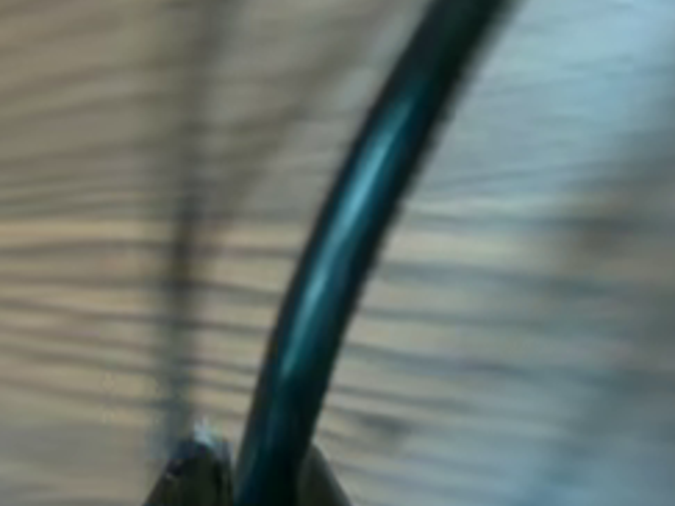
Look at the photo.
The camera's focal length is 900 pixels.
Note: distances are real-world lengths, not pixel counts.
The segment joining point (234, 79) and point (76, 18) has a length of 4.3 centimeters.
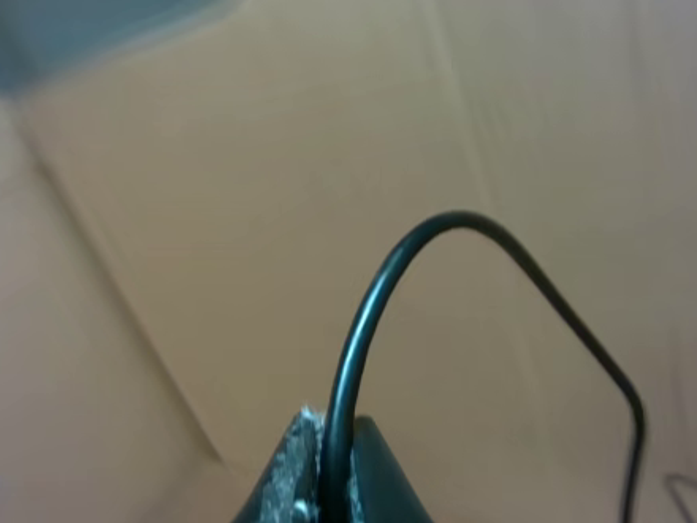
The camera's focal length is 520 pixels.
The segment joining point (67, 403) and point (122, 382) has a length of 10.7 centimeters.
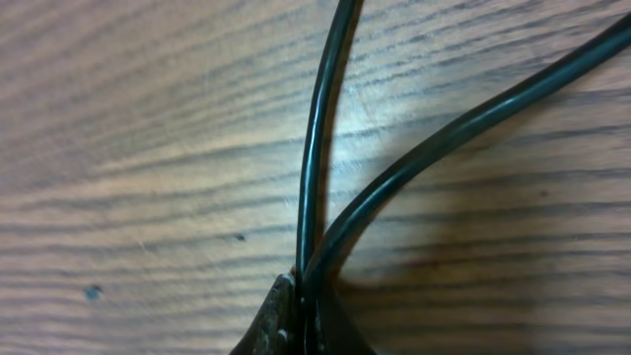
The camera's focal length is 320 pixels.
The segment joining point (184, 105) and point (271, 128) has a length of 3.3 centimeters.
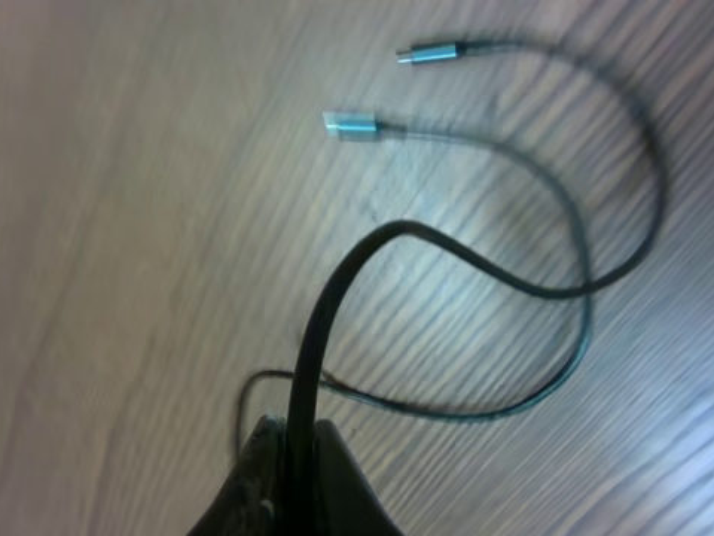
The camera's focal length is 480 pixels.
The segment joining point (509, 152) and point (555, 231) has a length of 4.8 centimeters.
